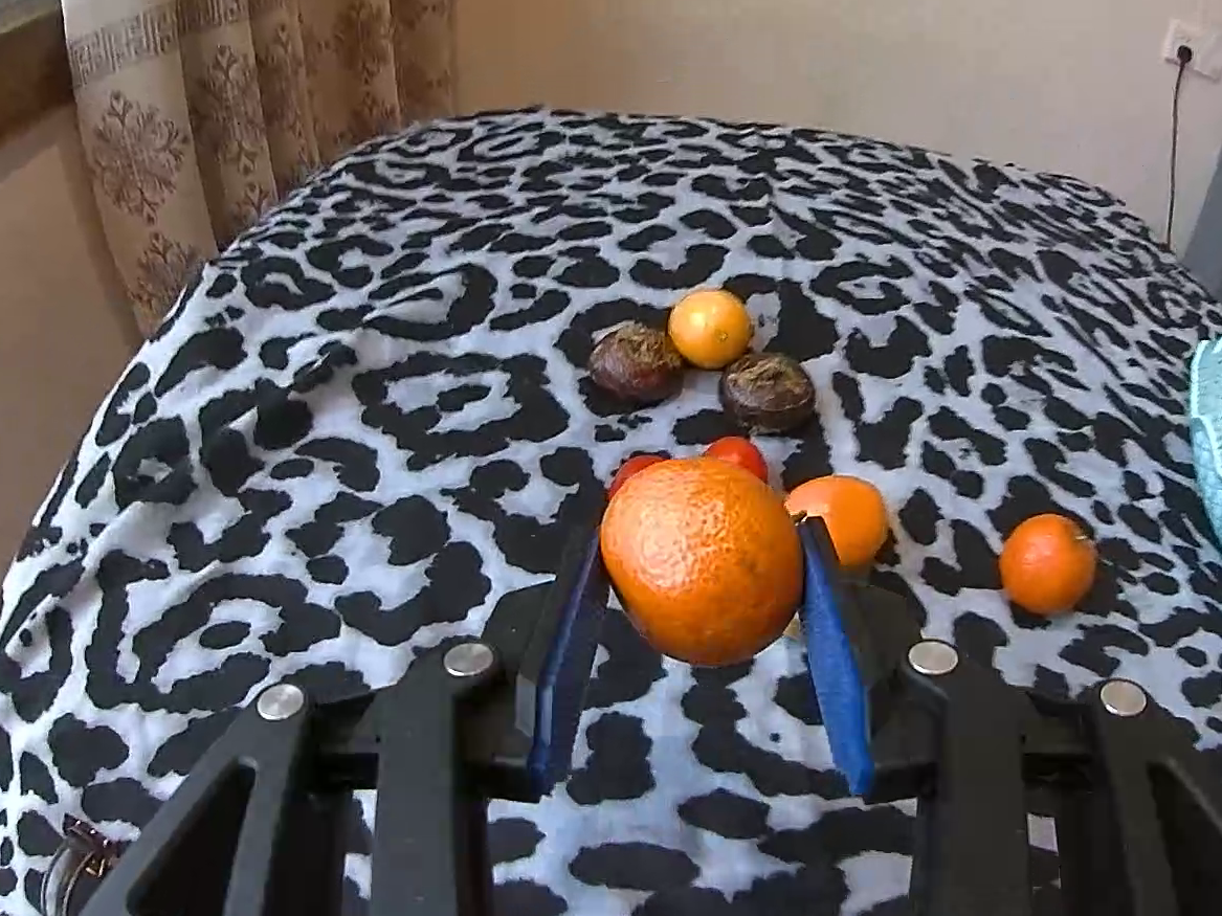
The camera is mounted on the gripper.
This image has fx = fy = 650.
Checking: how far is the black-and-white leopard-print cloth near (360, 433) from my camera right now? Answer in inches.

10.0 inches.

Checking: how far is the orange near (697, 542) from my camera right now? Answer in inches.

4.0 inches.

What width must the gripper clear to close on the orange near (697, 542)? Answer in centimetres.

3.1 centimetres.

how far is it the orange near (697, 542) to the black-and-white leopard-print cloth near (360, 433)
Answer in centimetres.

21.4 centimetres.

